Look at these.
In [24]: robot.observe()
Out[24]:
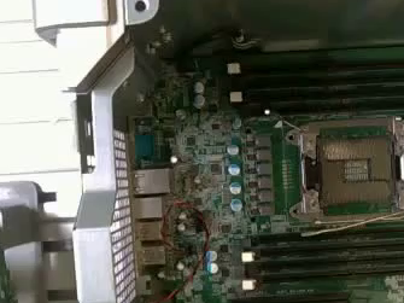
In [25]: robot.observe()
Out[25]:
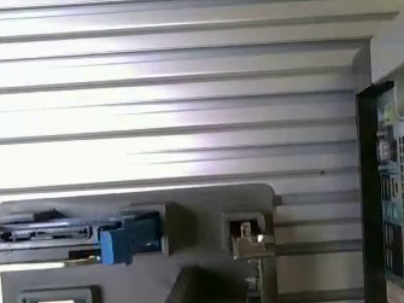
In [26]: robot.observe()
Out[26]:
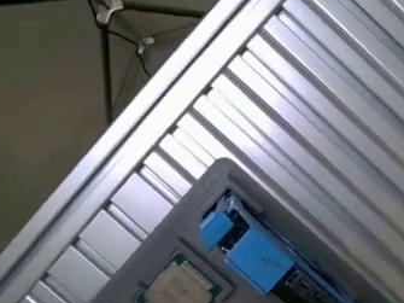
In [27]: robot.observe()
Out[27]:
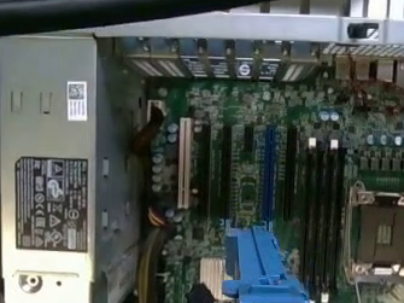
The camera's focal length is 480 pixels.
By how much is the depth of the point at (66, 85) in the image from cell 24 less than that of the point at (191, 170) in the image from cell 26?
15.4 cm
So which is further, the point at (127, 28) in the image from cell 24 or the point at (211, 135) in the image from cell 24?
the point at (211, 135) in the image from cell 24
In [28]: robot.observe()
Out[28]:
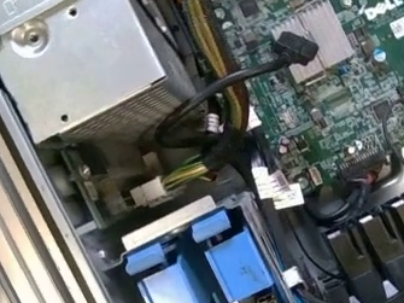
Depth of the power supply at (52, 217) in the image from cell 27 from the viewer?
32.9 cm
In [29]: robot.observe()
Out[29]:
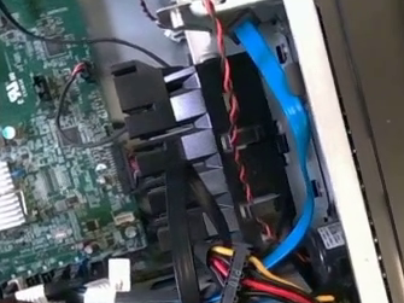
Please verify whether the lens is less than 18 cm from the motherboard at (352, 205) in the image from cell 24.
no
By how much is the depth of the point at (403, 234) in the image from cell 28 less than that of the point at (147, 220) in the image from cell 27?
20.0 cm
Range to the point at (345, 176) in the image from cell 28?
32.9 cm
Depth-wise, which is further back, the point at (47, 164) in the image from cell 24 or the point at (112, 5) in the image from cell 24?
the point at (47, 164) in the image from cell 24
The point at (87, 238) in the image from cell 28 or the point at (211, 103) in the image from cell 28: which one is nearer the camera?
the point at (87, 238) in the image from cell 28
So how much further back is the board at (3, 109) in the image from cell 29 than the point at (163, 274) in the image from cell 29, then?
5.1 cm
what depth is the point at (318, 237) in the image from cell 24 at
35.2 cm
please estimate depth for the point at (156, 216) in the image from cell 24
33.5 cm
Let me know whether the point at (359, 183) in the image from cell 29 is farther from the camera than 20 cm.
no
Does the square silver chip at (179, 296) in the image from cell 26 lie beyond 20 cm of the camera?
yes
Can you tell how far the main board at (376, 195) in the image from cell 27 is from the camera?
45.2 cm
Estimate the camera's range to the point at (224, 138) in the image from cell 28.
27.3 cm
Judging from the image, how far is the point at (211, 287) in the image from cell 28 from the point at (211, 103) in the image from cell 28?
15.2 cm
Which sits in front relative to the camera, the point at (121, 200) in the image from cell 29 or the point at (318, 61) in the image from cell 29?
the point at (318, 61) in the image from cell 29
